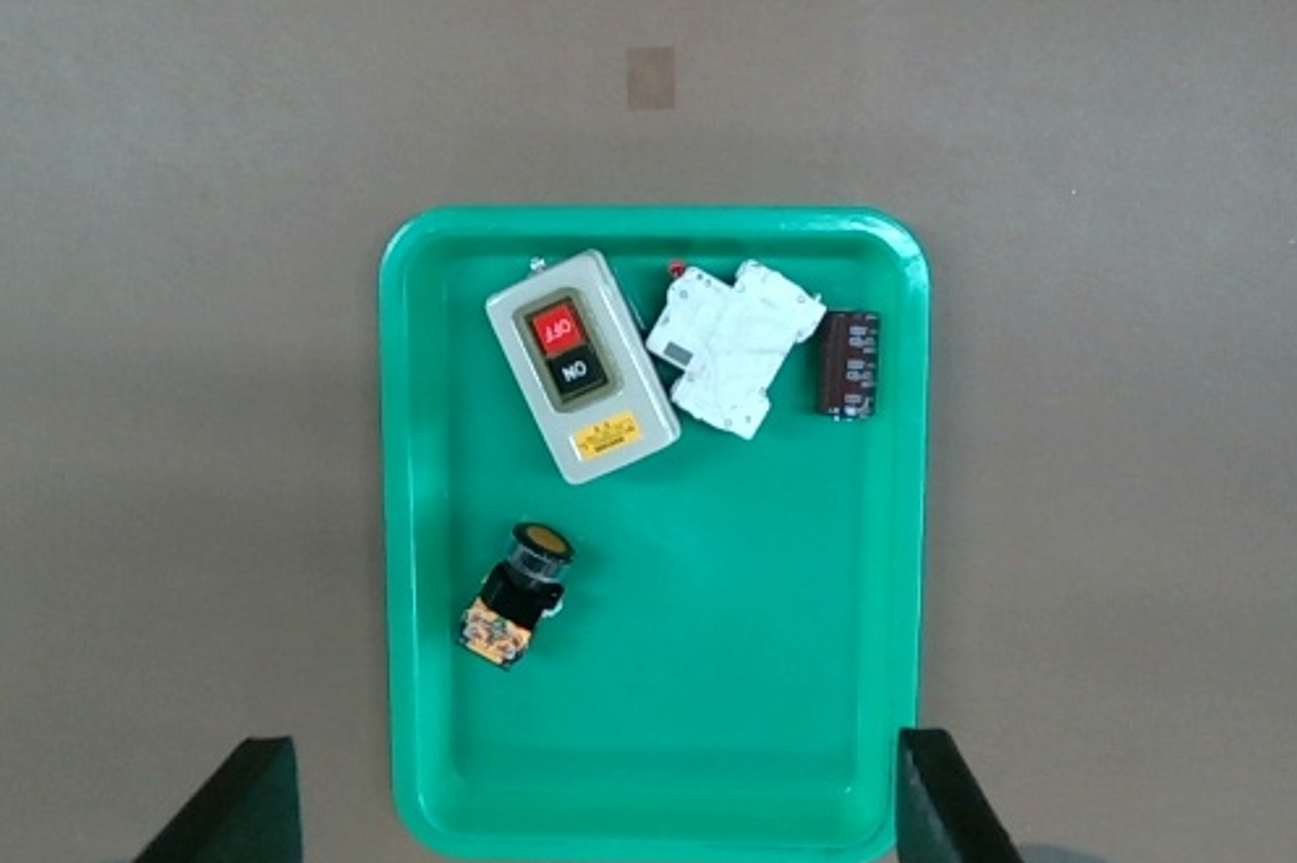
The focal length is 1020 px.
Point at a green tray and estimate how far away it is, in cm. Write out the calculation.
Location: (715, 699)
Edges: (653, 207), (653, 861)
Apparent size = 861 − 207 = 654 px
Physical size ≈ 33.0 cm
Depth = focal length × physical size / apparent size = 1020 × 33.0 / 654 = 51.5 cm
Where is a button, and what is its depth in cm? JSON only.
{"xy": [573, 370], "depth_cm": 46.1}
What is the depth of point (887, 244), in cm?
47.5
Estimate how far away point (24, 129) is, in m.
0.513
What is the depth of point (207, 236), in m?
0.515
